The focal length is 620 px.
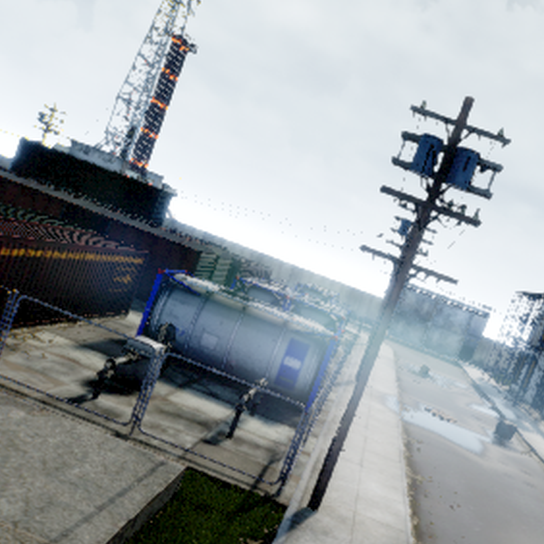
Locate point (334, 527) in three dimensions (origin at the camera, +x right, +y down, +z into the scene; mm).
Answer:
(1447, 5688, 13372)

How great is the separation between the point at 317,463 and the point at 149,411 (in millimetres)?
4832

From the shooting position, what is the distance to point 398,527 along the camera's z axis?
14.5m

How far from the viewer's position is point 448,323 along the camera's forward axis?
2644 inches

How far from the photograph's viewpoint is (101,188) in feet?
167

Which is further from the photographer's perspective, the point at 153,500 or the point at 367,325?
the point at 367,325

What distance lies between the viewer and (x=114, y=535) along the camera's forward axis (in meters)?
9.52

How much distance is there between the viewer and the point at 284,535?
1227 centimetres

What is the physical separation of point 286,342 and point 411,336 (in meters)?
48.5

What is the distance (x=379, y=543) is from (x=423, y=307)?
56386 millimetres

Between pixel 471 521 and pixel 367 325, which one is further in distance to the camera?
pixel 367 325

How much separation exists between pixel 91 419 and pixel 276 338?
847 centimetres

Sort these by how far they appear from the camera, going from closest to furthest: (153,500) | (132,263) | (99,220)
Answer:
(153,500)
(132,263)
(99,220)

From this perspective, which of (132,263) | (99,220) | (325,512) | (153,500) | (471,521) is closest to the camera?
(153,500)

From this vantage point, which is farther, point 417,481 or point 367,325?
point 367,325

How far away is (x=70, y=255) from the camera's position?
21689 millimetres

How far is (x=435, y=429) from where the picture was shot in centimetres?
2791

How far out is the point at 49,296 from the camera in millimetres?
21288

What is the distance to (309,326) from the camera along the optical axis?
22.2 metres

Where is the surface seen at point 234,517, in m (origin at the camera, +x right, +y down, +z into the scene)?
(-0.68, 4.92, 12.25)

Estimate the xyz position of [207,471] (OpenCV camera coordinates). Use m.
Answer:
(-1.40, 4.60, 14.18)

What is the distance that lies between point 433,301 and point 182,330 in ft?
163

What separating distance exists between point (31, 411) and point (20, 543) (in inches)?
188
